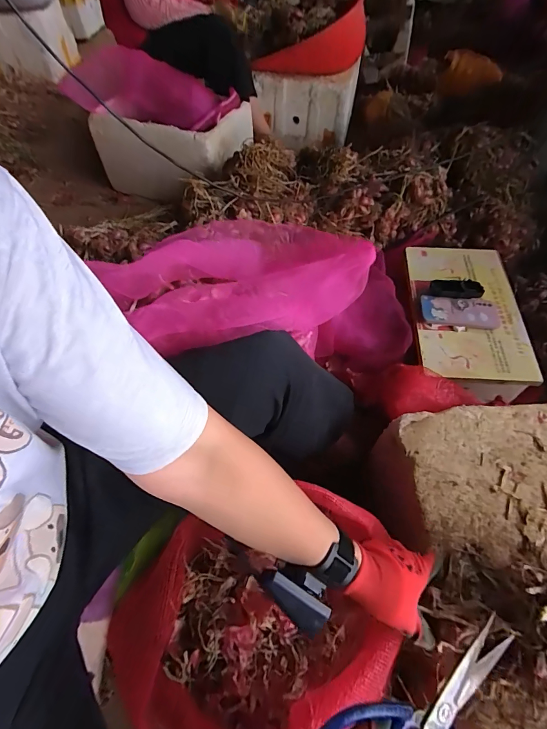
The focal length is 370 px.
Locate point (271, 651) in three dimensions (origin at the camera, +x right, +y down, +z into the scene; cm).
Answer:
(-0.3, 33.7, 43.5)

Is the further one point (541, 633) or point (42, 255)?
point (541, 633)

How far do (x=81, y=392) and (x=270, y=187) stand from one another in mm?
973

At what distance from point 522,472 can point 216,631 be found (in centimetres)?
46.0

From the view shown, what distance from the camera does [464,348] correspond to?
811 millimetres

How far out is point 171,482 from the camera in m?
0.29

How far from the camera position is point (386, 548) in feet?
1.40

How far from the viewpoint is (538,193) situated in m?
1.27

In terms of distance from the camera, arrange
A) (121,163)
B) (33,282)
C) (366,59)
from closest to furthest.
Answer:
(33,282), (121,163), (366,59)

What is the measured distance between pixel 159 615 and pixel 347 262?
477 mm

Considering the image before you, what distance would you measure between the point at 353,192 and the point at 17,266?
97.0 centimetres

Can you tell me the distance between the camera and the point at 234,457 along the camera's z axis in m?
0.31

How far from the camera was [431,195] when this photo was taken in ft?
3.27

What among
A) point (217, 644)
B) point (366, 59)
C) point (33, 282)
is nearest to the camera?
point (33, 282)

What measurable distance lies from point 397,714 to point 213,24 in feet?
5.49

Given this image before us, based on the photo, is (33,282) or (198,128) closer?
(33,282)

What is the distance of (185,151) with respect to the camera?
1.21 meters

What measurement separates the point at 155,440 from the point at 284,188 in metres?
0.99

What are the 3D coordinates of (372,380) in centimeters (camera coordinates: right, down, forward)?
(22.8, 3.8, 85.2)

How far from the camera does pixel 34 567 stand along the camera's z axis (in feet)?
0.94

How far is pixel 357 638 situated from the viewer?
0.43 metres

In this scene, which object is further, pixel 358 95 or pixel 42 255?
pixel 358 95

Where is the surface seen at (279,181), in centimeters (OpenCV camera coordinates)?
(1.8, -53.3, 107.9)
